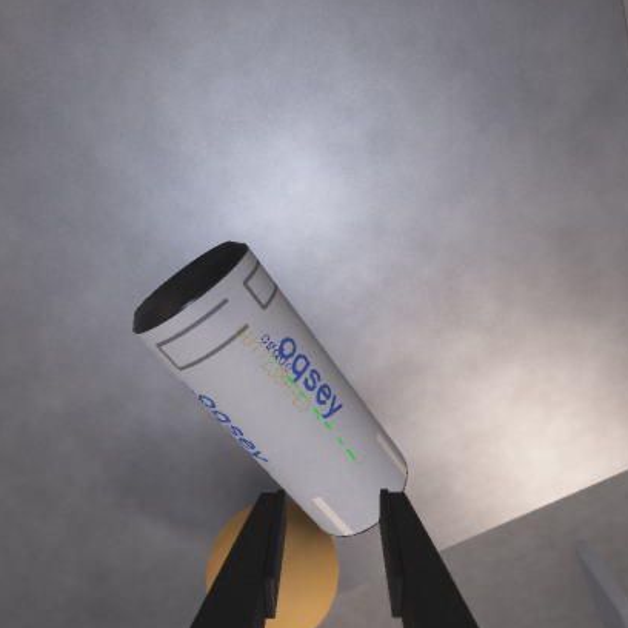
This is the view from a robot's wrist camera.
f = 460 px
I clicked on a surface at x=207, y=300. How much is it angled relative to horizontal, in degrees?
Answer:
22
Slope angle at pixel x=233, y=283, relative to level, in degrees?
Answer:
46
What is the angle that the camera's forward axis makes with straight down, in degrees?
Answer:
23
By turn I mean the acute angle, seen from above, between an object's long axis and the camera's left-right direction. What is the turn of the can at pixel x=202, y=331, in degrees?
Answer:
57
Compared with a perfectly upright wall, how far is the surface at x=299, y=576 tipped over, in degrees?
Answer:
40
